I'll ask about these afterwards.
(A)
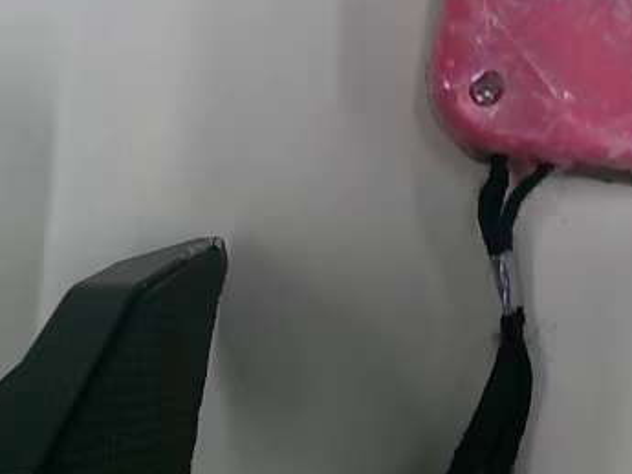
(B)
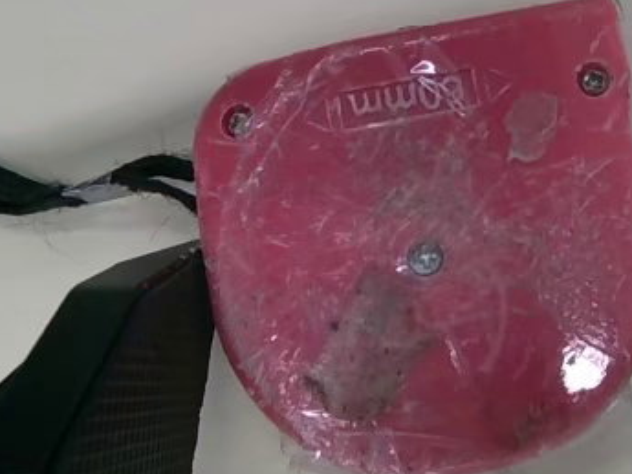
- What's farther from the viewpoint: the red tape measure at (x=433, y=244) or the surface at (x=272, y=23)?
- the surface at (x=272, y=23)
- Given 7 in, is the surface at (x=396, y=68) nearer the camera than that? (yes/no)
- yes
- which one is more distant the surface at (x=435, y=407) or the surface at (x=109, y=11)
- the surface at (x=109, y=11)
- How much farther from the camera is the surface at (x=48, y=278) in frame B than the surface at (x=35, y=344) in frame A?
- 1.7 in
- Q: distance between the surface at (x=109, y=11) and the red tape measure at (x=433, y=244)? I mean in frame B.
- 2.5 in
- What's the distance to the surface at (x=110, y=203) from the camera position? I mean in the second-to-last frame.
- 4.3 in
